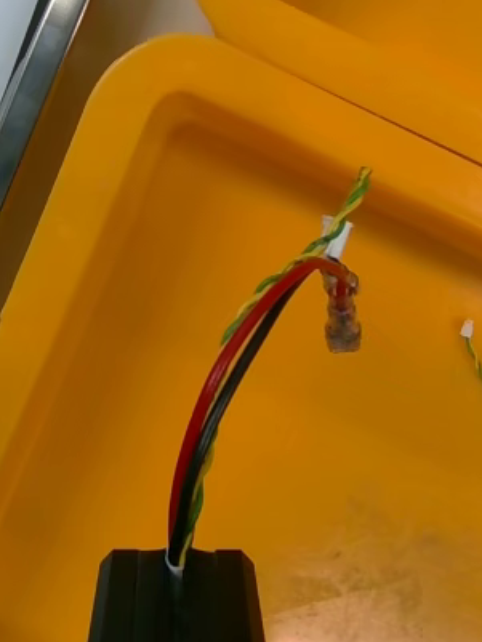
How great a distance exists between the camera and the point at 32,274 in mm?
169

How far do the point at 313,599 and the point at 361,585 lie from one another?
0.02m

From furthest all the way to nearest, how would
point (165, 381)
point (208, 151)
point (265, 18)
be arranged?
point (165, 381), point (208, 151), point (265, 18)

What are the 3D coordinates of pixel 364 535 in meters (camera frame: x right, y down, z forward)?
(0.050, 0.087, 0.272)

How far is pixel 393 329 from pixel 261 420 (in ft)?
0.20

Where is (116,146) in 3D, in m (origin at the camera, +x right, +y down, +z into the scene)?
(-0.033, -0.046, 0.162)

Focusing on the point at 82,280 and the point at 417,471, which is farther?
the point at 417,471

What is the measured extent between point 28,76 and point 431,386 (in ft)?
0.61

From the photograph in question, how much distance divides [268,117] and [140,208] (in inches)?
3.22

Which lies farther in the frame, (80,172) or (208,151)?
(208,151)

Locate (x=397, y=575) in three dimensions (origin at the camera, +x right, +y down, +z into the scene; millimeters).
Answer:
(64, 105, 278)

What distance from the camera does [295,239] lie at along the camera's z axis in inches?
9.34

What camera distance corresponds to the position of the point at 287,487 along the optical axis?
0.26 meters

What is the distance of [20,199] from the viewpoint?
0.751 ft

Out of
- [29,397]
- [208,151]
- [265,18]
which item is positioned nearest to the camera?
[265,18]

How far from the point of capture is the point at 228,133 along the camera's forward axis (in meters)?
0.18

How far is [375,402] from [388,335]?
28 millimetres

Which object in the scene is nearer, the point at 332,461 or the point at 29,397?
the point at 29,397

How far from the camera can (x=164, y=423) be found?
25.4cm

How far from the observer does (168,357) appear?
0.808 ft

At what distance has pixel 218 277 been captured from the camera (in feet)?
0.79

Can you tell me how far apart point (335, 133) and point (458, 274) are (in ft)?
0.34

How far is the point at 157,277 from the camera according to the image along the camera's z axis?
0.780 feet
